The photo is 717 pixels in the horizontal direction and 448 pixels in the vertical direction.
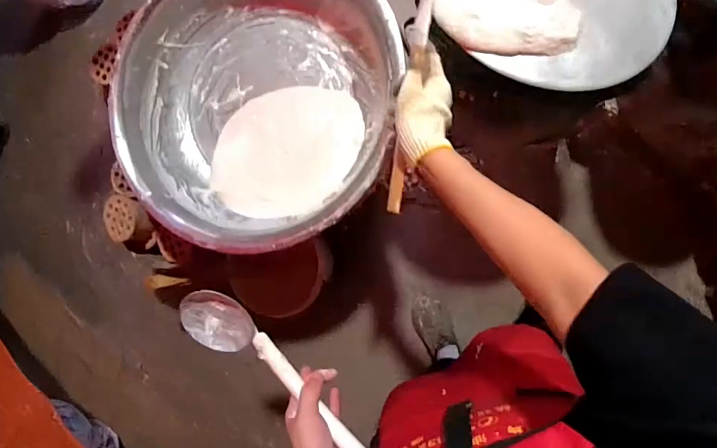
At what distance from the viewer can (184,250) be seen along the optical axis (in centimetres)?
92.8

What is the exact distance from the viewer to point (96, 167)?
1.39 meters

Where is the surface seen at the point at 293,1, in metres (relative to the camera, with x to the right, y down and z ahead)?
(-0.140, -0.412, 0.787)

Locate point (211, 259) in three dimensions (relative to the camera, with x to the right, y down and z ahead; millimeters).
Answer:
(-368, 95, 1094)

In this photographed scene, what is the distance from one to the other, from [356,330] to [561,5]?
106.7 centimetres

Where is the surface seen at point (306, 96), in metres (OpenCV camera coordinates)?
(-0.100, -0.226, 0.799)

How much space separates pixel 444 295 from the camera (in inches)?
48.38

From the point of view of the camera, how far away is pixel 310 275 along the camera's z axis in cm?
110.1

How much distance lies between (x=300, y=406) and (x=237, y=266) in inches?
27.90

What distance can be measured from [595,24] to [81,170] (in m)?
1.64

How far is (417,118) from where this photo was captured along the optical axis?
0.46 meters

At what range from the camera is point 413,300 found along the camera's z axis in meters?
1.25

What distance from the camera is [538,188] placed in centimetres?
128.3

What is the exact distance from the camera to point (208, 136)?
82.0 cm

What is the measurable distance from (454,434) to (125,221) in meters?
0.76

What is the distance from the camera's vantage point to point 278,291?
1.10 metres
